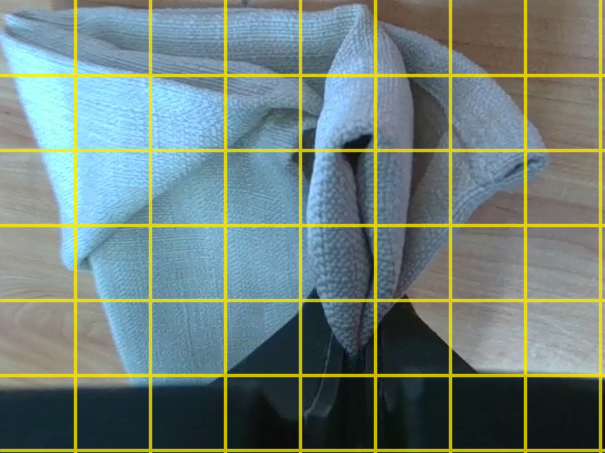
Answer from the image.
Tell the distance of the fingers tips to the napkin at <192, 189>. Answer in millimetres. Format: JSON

{"result_mm": 52}

